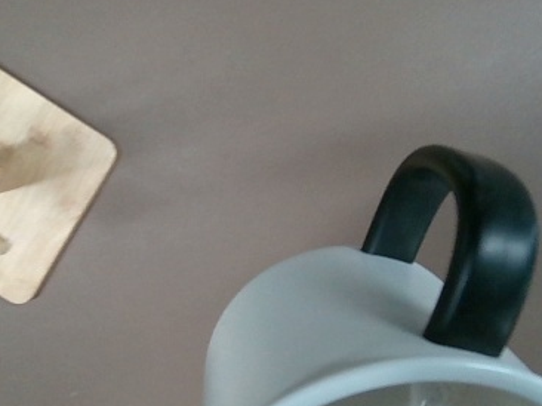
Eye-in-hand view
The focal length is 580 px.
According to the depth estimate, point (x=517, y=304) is 4 inches from the camera.
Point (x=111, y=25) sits 19 inches from the camera.
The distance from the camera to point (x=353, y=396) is 8 inches.
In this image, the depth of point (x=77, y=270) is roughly 19 inches.
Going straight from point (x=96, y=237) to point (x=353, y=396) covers 13 inches.
